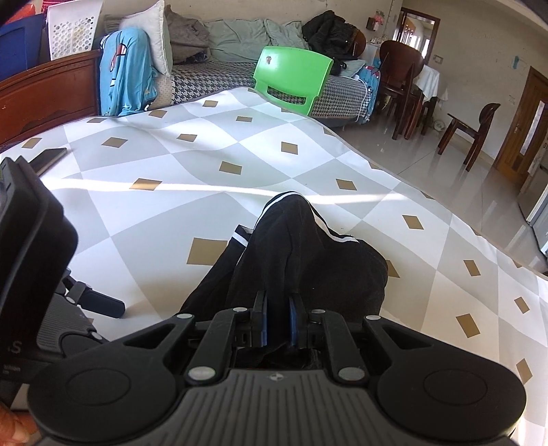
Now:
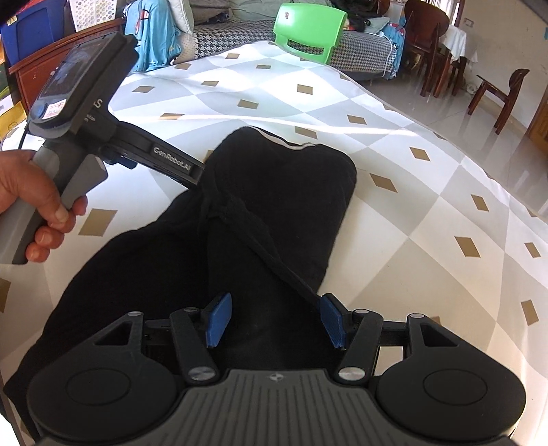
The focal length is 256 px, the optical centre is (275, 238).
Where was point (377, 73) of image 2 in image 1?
[351, 118]
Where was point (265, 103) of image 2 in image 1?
[248, 166]
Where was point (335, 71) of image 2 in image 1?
[318, 125]
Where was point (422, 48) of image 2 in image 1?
[394, 90]
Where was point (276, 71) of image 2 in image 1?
[258, 125]
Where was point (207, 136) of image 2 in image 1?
[191, 217]
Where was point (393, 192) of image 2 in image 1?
[396, 278]
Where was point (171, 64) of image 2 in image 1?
[146, 110]
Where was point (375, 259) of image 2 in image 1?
hidden
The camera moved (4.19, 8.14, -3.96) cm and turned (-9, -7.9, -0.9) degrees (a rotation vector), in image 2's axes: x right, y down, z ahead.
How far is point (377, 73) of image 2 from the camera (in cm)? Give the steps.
Same point in image 1: (351, 118)
Lens distortion: too large to triangulate
Depth by eye ≈ 139.4 cm
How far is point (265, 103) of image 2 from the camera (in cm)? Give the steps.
Same point in image 1: (248, 166)
Lens distortion: too large to triangulate
Depth by eye ≈ 54.5 cm
